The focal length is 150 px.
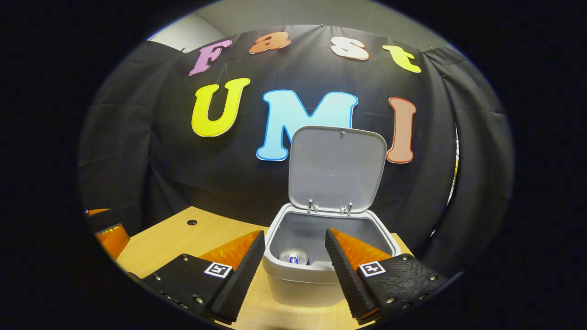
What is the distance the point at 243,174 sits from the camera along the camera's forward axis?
541 mm

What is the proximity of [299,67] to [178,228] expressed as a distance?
916mm

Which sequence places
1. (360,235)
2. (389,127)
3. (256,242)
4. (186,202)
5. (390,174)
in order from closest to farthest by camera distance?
(256,242) < (360,235) < (389,127) < (390,174) < (186,202)

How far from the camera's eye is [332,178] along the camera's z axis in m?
0.288

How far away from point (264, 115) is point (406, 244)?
983 millimetres

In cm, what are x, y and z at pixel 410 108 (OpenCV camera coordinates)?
(47.1, -28.5, 40.5)

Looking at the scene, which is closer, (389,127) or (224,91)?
(389,127)

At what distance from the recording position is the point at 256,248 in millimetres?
106

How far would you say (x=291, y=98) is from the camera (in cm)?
45.7

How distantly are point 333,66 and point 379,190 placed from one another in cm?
59.9

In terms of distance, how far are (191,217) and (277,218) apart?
1.994ft

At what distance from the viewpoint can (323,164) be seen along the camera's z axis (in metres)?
0.280

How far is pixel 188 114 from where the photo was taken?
0.508 metres

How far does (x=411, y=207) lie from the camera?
0.503 m

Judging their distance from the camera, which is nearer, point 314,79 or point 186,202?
point 314,79

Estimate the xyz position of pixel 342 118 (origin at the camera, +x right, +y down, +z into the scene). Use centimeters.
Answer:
(15.7, -19.6, 44.1)

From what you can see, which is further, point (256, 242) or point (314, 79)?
point (314, 79)

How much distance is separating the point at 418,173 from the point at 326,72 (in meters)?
0.615

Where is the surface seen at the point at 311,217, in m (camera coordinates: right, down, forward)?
(0.037, 0.122, 0.314)

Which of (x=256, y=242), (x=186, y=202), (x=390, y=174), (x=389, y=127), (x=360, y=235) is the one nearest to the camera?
(x=256, y=242)

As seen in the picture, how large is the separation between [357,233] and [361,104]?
1.531 ft

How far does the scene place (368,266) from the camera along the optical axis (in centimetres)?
6.0

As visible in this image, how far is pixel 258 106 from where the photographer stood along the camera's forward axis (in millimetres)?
483
